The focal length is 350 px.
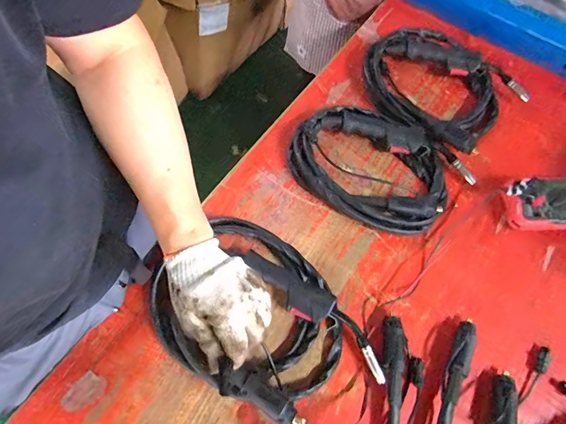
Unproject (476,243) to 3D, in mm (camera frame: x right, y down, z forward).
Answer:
(342, 55, 620)

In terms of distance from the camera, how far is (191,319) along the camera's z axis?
380mm

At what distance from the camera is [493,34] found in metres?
0.787

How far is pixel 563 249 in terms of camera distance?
60.5 cm

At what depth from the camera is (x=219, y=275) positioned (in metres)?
0.384

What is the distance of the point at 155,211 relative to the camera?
0.395m

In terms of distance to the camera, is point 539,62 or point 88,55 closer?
point 88,55

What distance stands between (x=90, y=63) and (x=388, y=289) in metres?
0.511

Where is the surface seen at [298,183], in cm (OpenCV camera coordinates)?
(2.8, -5.2, 64.1)

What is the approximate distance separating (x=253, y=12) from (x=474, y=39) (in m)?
0.773

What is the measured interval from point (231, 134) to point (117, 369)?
112.1 cm

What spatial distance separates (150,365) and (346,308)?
1.022 ft

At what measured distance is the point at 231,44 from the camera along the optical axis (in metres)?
1.335

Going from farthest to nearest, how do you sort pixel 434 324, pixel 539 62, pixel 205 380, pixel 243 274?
pixel 539 62 → pixel 434 324 → pixel 205 380 → pixel 243 274

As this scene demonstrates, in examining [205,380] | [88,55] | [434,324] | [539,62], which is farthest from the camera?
[539,62]

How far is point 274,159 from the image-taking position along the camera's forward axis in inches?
26.00

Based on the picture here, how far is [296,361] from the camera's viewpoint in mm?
508

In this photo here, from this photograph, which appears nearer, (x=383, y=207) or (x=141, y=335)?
(x=141, y=335)

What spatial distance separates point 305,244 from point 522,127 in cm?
52.0

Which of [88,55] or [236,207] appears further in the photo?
[236,207]

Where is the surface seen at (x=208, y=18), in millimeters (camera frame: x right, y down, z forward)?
(-238, -621, 1125)

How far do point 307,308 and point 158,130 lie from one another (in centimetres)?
32.4

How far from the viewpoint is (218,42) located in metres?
1.299
